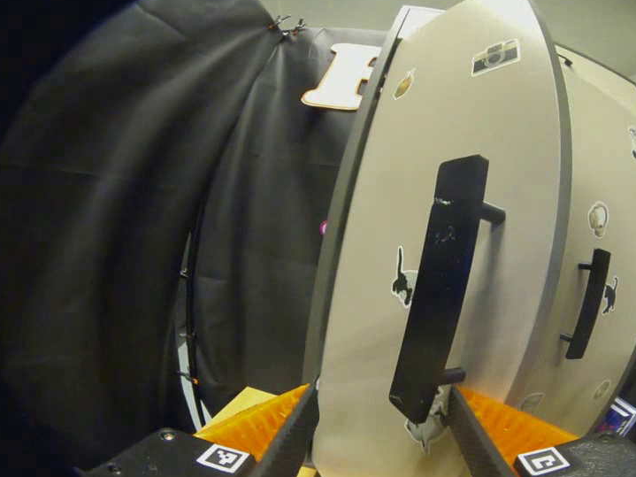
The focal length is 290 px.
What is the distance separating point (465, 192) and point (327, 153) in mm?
641

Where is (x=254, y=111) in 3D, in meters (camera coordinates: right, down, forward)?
(-0.208, -0.417, 0.746)

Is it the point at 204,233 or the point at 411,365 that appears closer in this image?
the point at 411,365

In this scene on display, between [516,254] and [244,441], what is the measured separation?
15.2 cm

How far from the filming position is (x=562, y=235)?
9.0 centimetres

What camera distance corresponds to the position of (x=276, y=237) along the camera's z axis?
0.721m

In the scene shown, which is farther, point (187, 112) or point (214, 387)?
point (214, 387)

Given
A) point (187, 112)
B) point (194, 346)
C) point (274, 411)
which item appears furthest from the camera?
point (194, 346)

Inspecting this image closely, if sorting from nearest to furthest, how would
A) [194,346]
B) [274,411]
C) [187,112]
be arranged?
[274,411] < [187,112] < [194,346]

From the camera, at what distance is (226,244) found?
27.73 inches

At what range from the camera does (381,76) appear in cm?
34.5

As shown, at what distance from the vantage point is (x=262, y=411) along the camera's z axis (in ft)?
0.346

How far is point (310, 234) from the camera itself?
0.706 meters

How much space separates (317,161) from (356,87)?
27.4 cm

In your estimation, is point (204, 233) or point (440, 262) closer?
point (440, 262)

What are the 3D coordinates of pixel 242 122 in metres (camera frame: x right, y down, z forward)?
(-0.231, -0.370, 0.730)

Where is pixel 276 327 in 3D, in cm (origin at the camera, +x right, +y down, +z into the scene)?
(-11.9, 26.1, 71.2)

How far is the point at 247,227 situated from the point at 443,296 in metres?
0.667

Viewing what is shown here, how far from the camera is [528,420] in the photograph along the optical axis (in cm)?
6.8

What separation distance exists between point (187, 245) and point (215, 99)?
16.80 inches

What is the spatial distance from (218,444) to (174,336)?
27.57 inches

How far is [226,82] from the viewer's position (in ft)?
2.121

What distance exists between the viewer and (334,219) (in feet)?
1.131
